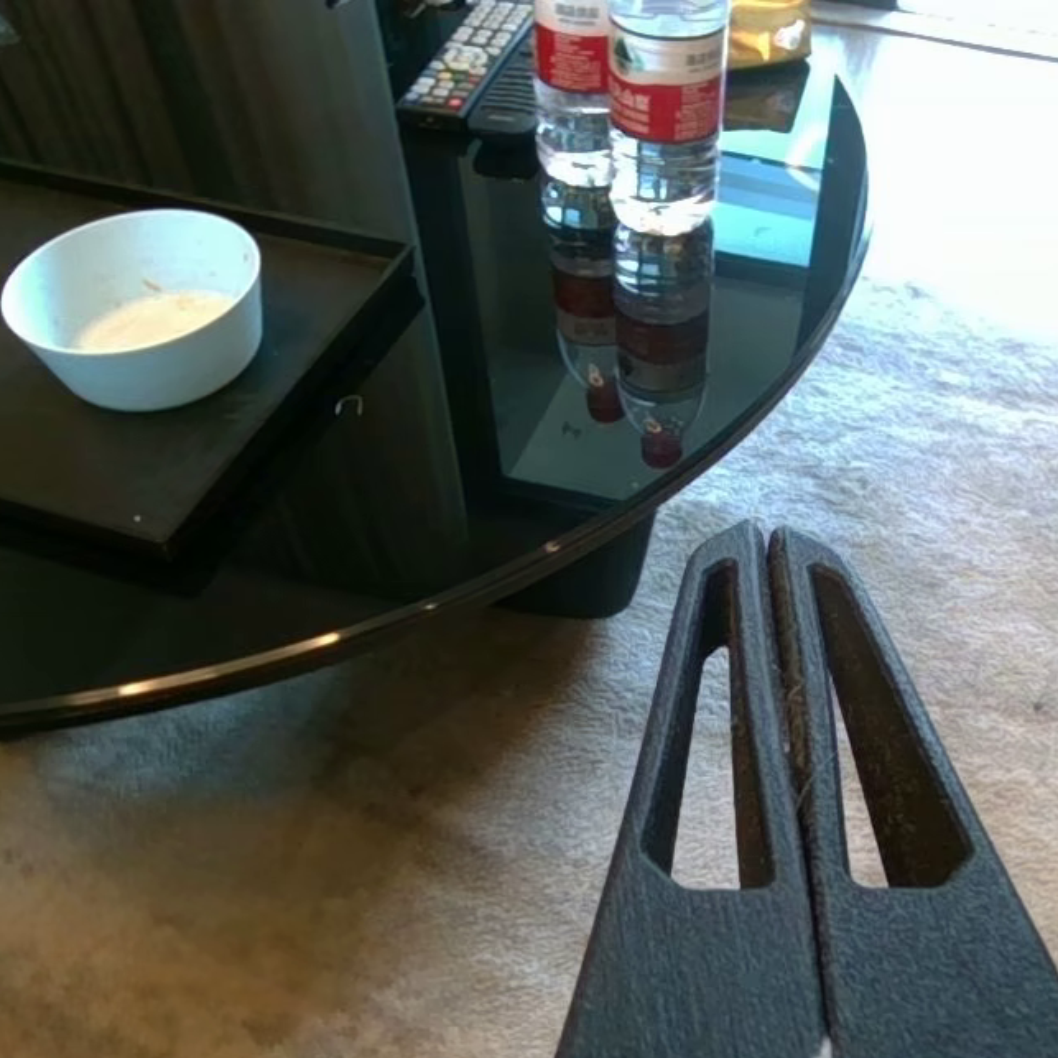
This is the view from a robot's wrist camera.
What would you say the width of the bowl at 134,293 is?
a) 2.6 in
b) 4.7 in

b) 4.7 in

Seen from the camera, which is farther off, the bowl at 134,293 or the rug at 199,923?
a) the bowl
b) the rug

b) the rug

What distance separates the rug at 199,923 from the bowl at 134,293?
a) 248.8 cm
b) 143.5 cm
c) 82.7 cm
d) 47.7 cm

d) 47.7 cm

